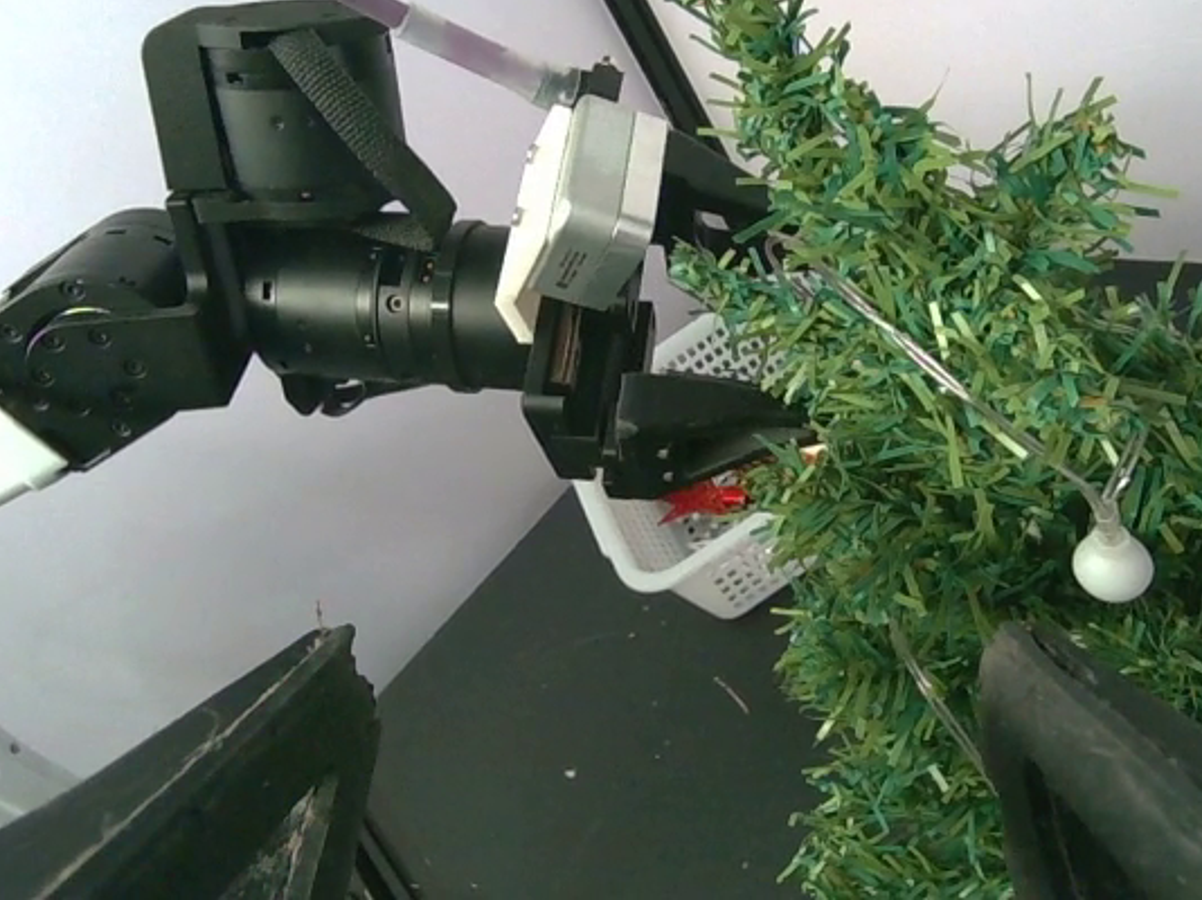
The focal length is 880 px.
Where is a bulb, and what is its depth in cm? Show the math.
Position in the image: (1108, 561)
Endpoints: (1087, 591), (1138, 540)
Size in pixels = √((1138 - 1087)² + (591 - 540)²) = 72 px
Physical size ≈ 1.5 cm
Distance = focal length × physical size / size in pixels = 880 × 1.5 / 72 = 18.3 cm
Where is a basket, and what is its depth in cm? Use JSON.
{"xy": [703, 561], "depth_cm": 56.9}
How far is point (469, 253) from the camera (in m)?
0.284
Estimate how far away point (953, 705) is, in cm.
22.9
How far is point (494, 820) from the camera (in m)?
0.631
